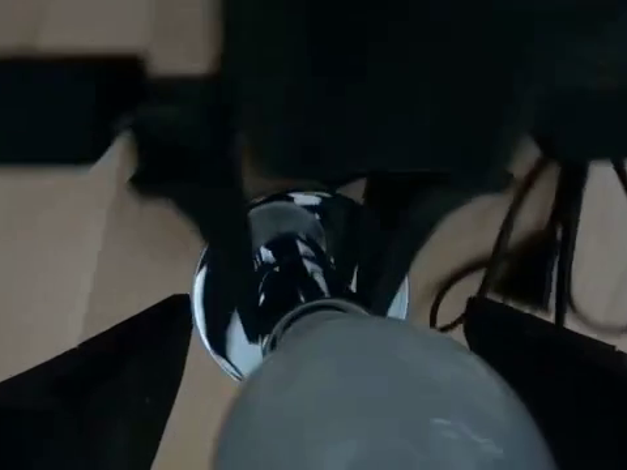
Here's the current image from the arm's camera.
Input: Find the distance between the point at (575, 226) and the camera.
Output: 22.5 centimetres
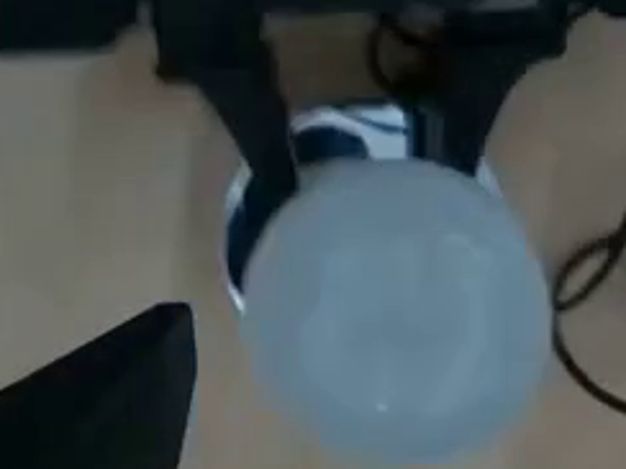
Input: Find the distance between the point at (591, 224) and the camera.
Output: 29.9 centimetres
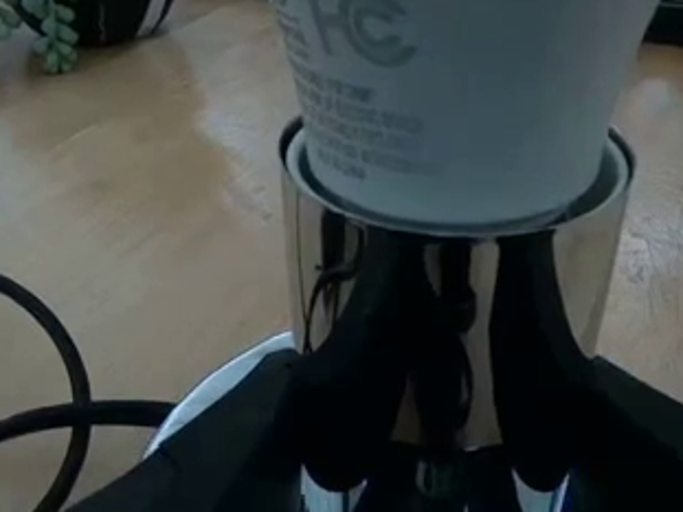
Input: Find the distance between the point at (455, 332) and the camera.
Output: 7.8 centimetres
